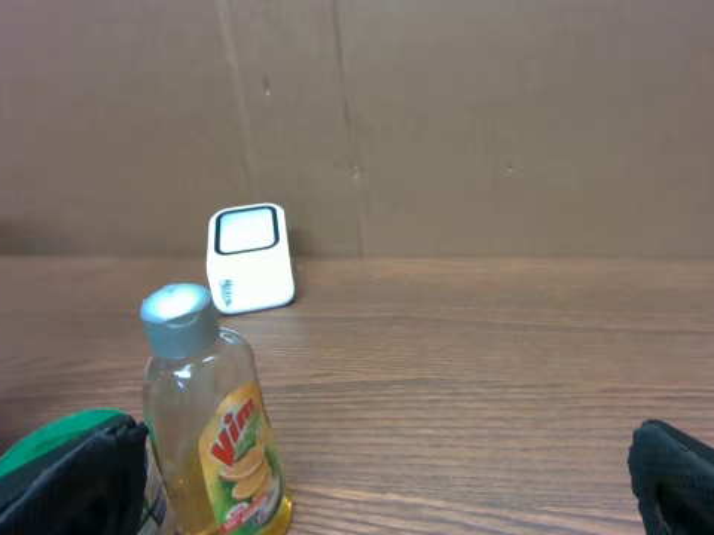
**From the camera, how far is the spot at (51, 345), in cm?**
54.0 centimetres

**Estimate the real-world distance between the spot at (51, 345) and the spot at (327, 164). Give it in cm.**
36.9 centimetres

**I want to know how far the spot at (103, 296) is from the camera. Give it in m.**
0.638 metres

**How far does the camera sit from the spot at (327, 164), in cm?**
62.6 centimetres

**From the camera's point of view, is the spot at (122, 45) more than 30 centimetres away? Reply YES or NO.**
YES

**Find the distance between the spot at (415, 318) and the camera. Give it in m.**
0.500 metres

